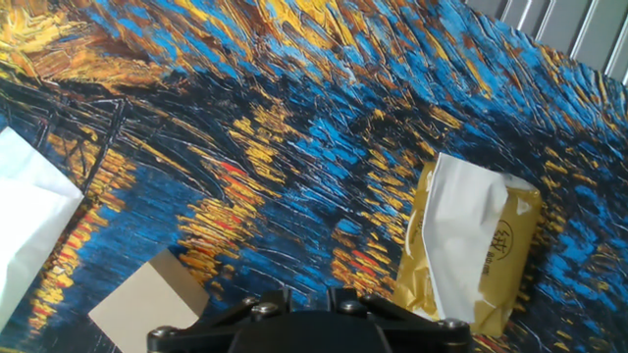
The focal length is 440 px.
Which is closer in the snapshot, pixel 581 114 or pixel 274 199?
pixel 274 199

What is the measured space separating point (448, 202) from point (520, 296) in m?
0.155

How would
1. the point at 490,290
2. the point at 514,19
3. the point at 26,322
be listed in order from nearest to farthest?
the point at 490,290 → the point at 26,322 → the point at 514,19

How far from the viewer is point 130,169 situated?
387mm

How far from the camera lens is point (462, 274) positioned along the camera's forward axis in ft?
1.156

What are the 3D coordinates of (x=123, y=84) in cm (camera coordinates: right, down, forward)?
(-16.8, -7.6, 38.5)

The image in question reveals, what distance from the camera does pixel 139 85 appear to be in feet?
1.269

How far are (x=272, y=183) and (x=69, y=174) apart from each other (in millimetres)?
173

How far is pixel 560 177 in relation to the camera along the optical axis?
425mm

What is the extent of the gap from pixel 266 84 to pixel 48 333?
0.286 m

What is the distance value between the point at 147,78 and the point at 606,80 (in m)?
0.430

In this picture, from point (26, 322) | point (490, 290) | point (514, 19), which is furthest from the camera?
point (514, 19)

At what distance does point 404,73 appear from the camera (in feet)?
1.344

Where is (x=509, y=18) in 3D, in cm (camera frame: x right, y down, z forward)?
(18.2, -14.6, 42.1)

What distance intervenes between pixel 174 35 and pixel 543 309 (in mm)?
424

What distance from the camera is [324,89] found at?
15.85 inches

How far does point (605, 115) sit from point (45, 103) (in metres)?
0.514

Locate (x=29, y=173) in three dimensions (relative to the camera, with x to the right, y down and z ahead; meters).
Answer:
(-0.243, 0.001, 0.377)

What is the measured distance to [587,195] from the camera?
429 mm

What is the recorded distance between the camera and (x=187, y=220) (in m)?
0.391

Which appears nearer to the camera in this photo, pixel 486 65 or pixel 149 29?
pixel 149 29

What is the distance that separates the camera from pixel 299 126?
401 millimetres

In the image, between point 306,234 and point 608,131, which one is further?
point 608,131
